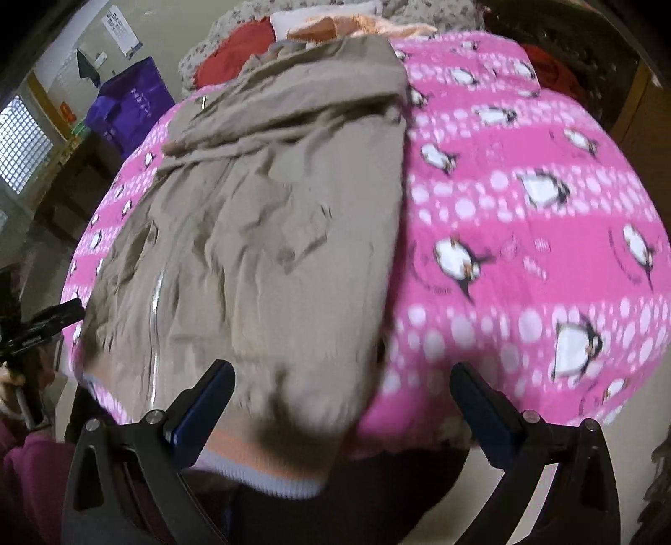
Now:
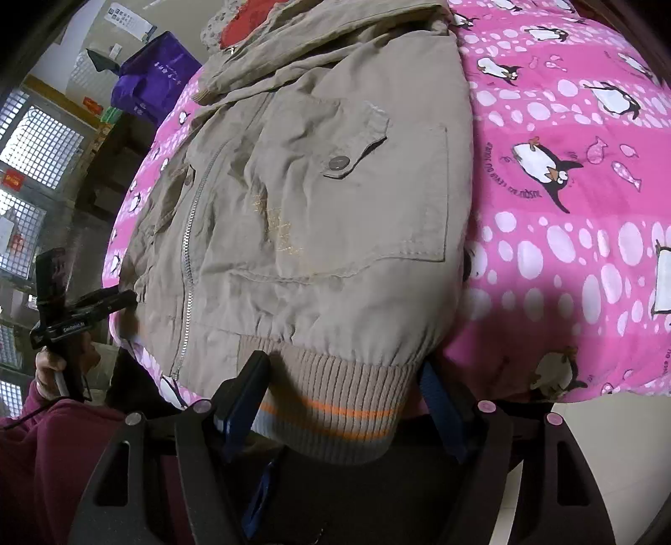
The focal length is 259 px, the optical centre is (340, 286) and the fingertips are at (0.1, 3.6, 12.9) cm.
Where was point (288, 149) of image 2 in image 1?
[244, 237]
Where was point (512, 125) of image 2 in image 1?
[438, 223]
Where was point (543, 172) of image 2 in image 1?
[458, 268]
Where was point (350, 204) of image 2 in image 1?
[292, 300]
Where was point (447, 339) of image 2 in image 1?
[365, 409]
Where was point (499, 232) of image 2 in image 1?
[410, 324]
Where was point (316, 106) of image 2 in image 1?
[271, 192]
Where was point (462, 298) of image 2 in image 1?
[376, 378]
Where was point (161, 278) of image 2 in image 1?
[130, 336]
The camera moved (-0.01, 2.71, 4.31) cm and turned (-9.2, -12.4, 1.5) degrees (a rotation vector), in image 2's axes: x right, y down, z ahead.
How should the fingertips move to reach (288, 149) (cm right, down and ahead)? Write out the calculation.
Same point in image 1: (244, 237)
Lens distortion: too large to triangulate
Depth by eye ≈ 17.7 cm
Right of the camera ≈ -4.0 cm
Down from the camera ≈ -10.6 cm
From the fingertips = (right, down, depth) - fingertips = (-4.0, -10.6, 17.7) - (0.1, 3.6, 12.9) = (-4.1, -14.2, 4.8) cm
If I closed now, would that point be between the fingertips? no
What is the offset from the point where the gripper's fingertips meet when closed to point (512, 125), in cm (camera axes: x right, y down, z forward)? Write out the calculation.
Same point in image 1: (438, 223)
Lens distortion: too large to triangulate
Depth by eye ≈ 12.3 cm
Right of the camera ≈ 12.0 cm
Down from the camera ≈ -11.2 cm
From the fingertips = (right, down, depth) - fingertips = (12.0, -11.2, 12.3) - (0.1, 3.6, 12.9) = (11.9, -14.8, -0.6) cm
If I closed now, would that point be between the fingertips? no
